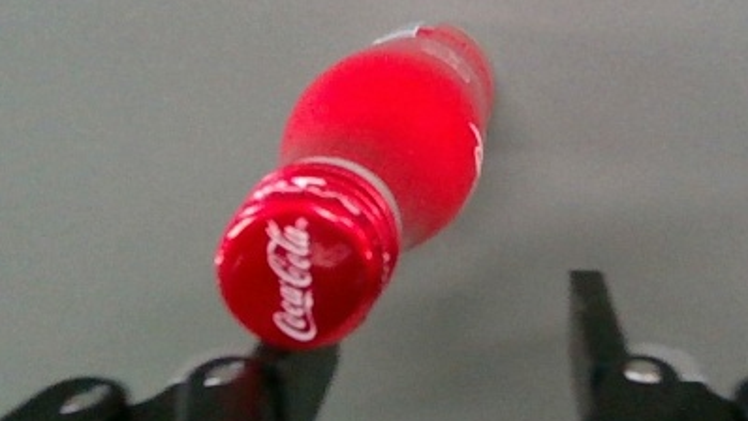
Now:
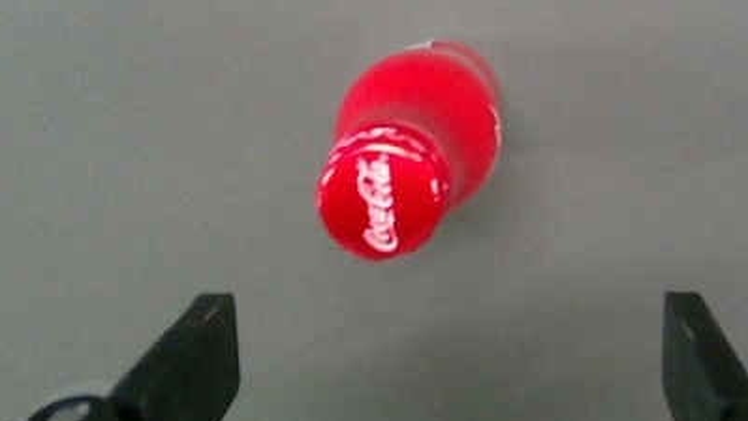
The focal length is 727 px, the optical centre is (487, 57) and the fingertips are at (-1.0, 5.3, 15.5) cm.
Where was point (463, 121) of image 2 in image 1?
[429, 146]
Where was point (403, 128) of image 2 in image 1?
[336, 176]
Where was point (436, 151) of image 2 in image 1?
[380, 201]
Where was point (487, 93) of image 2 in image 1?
[472, 98]
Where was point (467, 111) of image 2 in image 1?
[437, 132]
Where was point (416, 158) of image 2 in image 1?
[346, 223]
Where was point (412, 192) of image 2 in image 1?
[337, 268]
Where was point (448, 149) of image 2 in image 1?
[400, 195]
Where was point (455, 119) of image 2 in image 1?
[419, 146]
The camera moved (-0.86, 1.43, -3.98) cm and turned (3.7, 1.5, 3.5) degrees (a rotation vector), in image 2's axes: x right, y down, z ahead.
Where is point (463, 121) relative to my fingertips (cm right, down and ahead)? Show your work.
In image 1: (429, 146)
Lens distortion: small
Without the rotation = (429, 146) rotated by (-3.7, -1.5, -3.5) degrees = (416, 198)
Parallax in y = 198 − 121 = 77 px
Pixels from centre = 198 − 57 = 141 px
Depth = (focal length × move down − pixels from centre × move ahead) / parallax = (727 × 1.43 − 141 × (-3.98)) / 77 = (1039.61 − (-561.18)) / 77 = 1600.79 / 77 = 20.8 cm
Right of the camera = (x − centre x) × depth / focal length = (463 − 487) × 20.8 / 727 = -0.7 cm
Down from the camera = (y − centre y) × depth / focal length = (121 − 57) × 20.8 / 727 = 1.8 cm
From the fingertips = (right, down, depth) − fingertips = (-0.7, 1.8, 20.8) − (-1.0, 5.3, 15.5) = (0.3, -3.5, 5.3) cm
Would closing now pinch that exact spot? no
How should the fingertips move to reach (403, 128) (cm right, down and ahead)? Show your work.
In image 1: (336, 176)
Lens distortion: small
Without the rotation = (336, 176) rotated by (-3.7, -1.5, -3.5) degrees = (323, 235)
Parallax in y = 235 − 128 = 107 px
Pixels from centre = 235 − 57 = 178 px
Depth = (focal length × move down − pixels from centre × move ahead) / parallax = (727 × 1.43 − 178 × (-3.98)) / 107 = (1039.61 − (-708.44)) / 107 = 1748.05 / 107 = 16.3 cm
Right of the camera = (x − centre x) × depth / focal length = (403 − 487) × 16.3 / 727 = -1.9 cm
Down from the camera = (y − centre y) × depth / focal length = (128 − 57) × 16.3 / 727 = 1.6 cm
From the fingertips = (right, down, depth) − fingertips = (-1.9, 1.6, 16.3) − (-1.0, 5.3, 15.5) = (-0.9, -3.7, 0.8) cm
Would closing now pinch that exact spot? no
